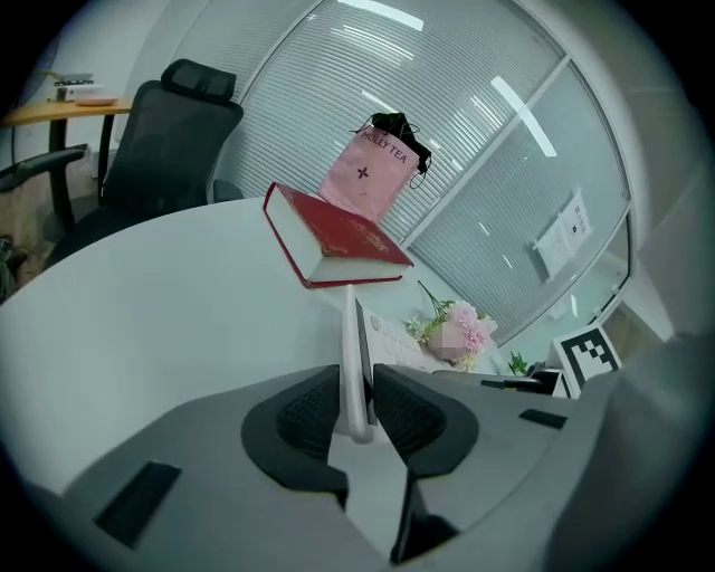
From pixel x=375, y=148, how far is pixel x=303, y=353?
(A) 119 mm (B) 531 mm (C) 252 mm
B

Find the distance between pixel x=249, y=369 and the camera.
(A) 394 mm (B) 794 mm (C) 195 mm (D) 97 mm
D

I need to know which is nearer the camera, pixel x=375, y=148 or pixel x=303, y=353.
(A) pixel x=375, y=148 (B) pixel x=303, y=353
B

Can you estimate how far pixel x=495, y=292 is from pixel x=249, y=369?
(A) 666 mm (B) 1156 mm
B

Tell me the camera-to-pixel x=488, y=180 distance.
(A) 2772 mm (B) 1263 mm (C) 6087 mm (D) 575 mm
D

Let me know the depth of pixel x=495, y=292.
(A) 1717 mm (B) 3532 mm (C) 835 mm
C

